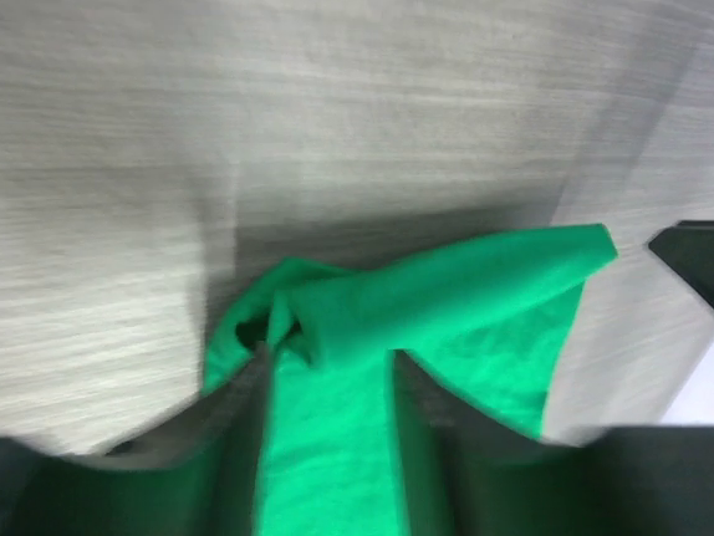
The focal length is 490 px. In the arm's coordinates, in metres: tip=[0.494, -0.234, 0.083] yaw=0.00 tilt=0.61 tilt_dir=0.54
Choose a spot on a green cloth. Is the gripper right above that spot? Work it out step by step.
Green cloth: at (483, 307)
Going straight down, the gripper lands at: (251, 261)
Error right in the picture ≈ 0.085 m
Error up in the picture ≈ -0.025 m
Picture right, in the arm's axes = (cos(yaw), sin(yaw)) = (cos(0.00), sin(0.00)) = (1.000, 0.000)
Picture up, in the arm's axes = (-sin(yaw), cos(yaw)) = (0.000, 1.000)
Move = error right × picture right + error up × picture up = 0.085 × (1.000, 0.000) + (-0.025) × (0.000, 1.000) = (0.085, -0.025) m
Goal = tip + move = (0.494, -0.234) + (0.085, -0.025) = (0.579, -0.259) m
Length of the move = √(0.085² + (-0.025)²) = 0.089 m
Lined up (within 0.02 m)? 0.089 ≥ 0.02, so no
